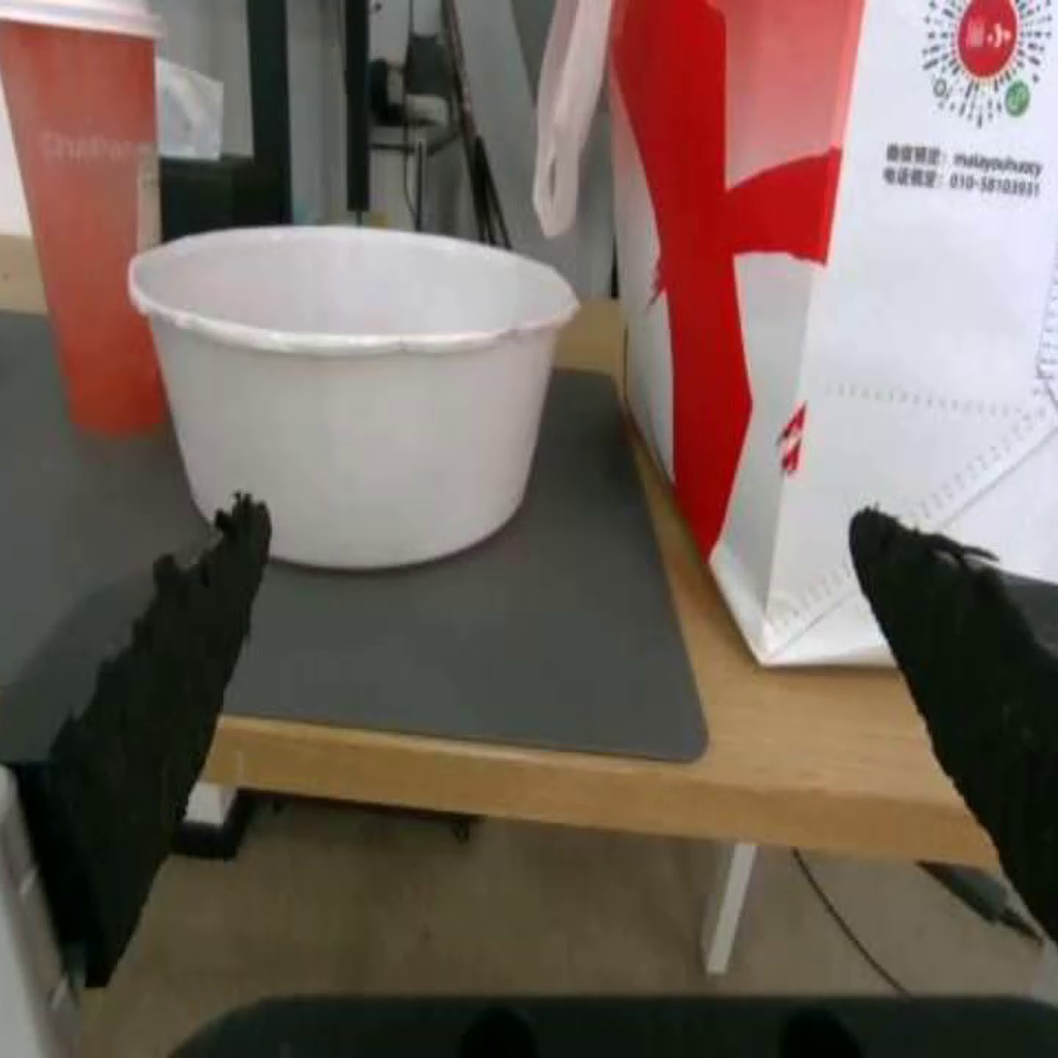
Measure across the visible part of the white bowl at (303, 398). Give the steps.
Real span ≈ 17.7 cm
Edge pixels: (169, 398), (542, 398)
Span in pixels = 542 - 169 = 373 px
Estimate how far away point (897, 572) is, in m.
0.115
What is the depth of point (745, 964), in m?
1.142
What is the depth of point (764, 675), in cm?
32.0
